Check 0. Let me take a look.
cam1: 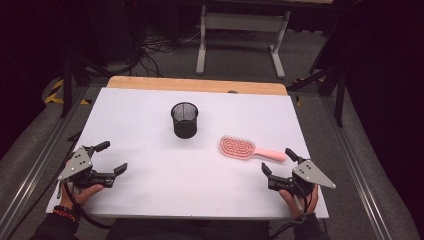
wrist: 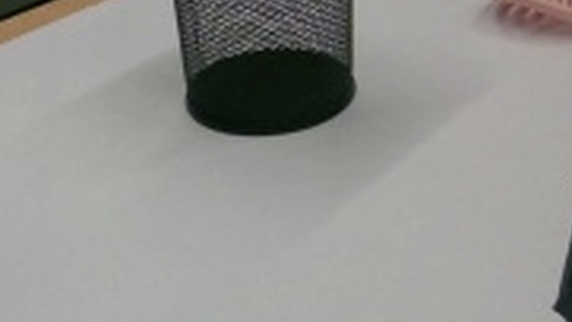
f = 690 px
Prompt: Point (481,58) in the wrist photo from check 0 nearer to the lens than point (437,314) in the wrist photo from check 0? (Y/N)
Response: N.

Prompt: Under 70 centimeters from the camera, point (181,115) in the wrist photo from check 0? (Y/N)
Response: Y.

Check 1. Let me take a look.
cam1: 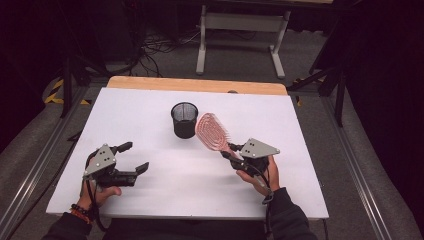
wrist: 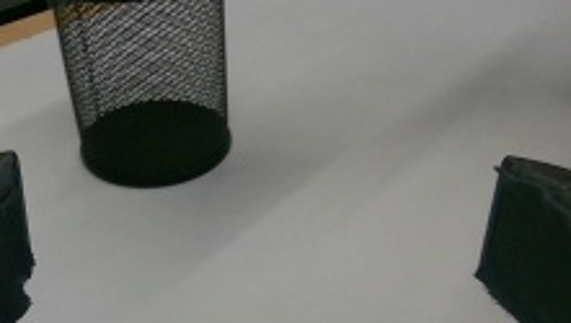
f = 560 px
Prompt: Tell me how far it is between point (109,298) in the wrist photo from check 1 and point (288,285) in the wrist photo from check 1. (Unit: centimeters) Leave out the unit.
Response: 7.3

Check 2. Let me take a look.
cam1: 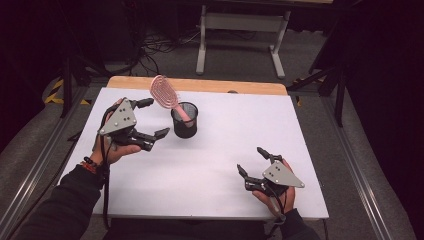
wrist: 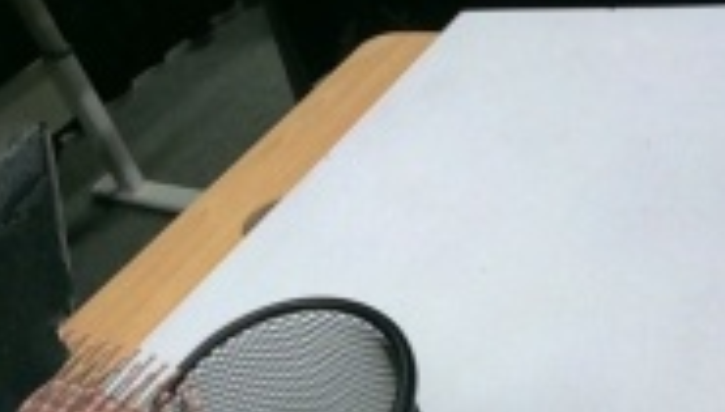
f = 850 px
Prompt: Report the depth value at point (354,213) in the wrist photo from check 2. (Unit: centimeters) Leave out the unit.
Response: 51.1

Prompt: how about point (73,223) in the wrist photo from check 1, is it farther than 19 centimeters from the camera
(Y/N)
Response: Y.

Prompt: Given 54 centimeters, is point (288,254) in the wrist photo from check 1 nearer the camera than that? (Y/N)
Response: Y.

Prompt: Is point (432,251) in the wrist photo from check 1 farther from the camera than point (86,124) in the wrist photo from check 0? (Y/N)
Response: N.

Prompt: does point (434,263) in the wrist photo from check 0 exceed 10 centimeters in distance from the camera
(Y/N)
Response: Y.

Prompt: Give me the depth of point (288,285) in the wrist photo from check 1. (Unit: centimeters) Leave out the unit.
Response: 22.7

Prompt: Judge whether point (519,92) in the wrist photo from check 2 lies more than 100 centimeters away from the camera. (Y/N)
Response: N.

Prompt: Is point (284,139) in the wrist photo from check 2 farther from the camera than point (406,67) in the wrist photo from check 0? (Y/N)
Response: Y.

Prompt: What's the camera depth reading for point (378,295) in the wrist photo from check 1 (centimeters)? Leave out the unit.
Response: 22.4

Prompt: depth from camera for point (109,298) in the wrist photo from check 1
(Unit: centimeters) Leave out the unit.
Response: 21.7

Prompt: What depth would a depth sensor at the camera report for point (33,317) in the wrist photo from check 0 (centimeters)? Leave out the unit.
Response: 22.1

